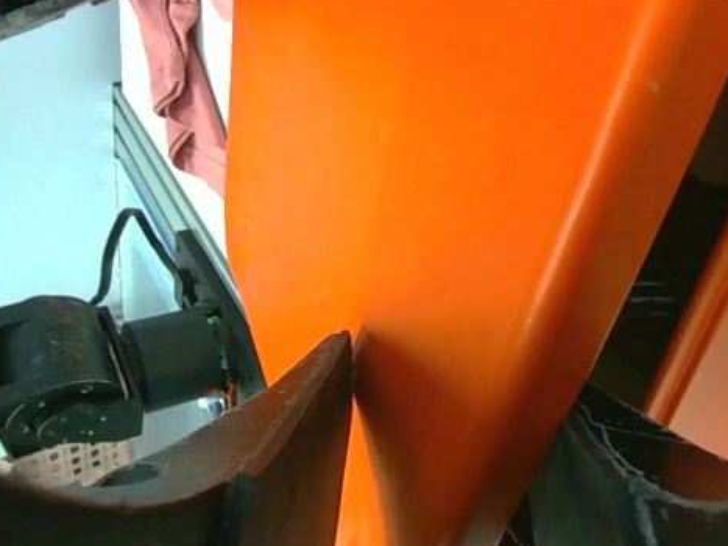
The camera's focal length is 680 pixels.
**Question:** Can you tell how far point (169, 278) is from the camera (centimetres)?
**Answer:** I'd estimate 60.4 centimetres.

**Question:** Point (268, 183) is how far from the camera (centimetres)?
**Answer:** It's 20.7 centimetres away.

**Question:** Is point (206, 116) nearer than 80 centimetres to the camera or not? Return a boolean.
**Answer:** True

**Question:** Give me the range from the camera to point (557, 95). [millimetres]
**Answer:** Looks like 83 millimetres.

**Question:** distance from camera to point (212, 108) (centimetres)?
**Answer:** It's 43.5 centimetres away.

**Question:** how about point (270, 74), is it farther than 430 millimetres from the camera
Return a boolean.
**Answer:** False

